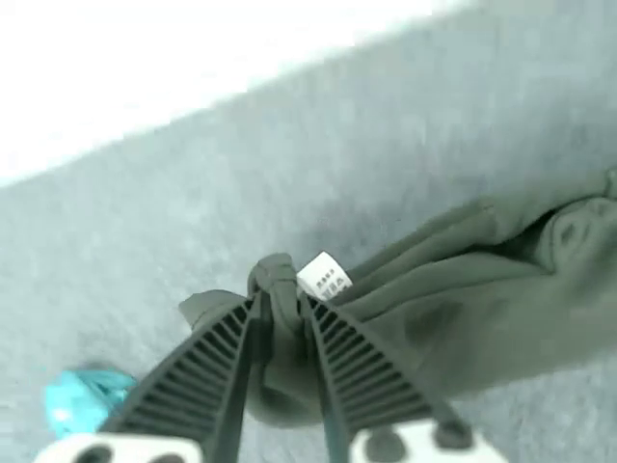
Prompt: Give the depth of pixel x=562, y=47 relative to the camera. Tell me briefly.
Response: The distance between the lens and pixel x=562, y=47 is 403 mm.

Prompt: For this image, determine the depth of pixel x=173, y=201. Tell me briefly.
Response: The camera is separated from pixel x=173, y=201 by 406 mm.

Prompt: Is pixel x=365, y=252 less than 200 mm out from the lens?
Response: No.

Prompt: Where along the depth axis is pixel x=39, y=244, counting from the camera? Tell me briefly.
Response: Pixel x=39, y=244 sits 409 mm from the camera.

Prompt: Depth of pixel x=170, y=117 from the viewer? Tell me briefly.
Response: Relative to the camera, pixel x=170, y=117 sits at a depth of 438 mm.

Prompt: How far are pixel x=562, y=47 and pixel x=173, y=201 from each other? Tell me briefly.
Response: From pixel x=562, y=47 to pixel x=173, y=201 it is 388 mm.

